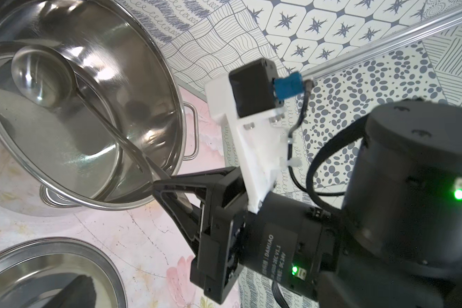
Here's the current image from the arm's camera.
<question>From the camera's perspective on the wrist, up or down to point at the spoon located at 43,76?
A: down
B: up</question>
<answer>B</answer>
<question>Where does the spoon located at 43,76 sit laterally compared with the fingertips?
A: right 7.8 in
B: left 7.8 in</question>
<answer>B</answer>
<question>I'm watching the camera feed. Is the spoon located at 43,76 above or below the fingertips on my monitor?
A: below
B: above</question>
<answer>B</answer>
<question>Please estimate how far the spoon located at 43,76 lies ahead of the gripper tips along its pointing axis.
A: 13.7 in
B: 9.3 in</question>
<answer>B</answer>
